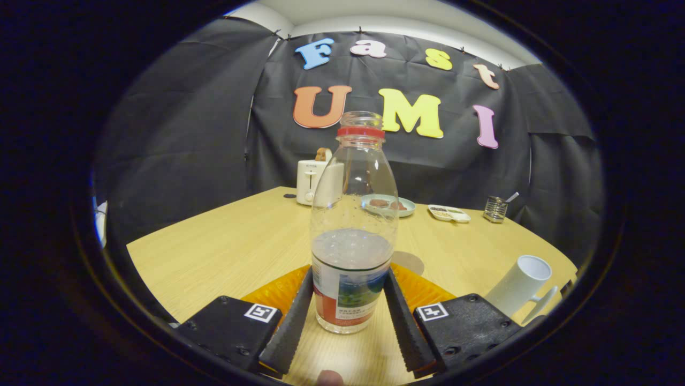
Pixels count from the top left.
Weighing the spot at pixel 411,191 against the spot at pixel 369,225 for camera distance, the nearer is the spot at pixel 369,225.
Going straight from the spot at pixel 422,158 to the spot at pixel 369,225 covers 31.6 inches.
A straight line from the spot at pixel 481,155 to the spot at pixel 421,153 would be 15.5 inches long.
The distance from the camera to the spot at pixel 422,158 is 30.7 inches.
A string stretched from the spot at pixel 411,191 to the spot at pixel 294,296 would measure 31.8 inches.
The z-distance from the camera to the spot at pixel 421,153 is 30.6 inches.
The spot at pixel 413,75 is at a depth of 28.4 inches.
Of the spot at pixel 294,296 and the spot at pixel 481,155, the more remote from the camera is the spot at pixel 481,155.
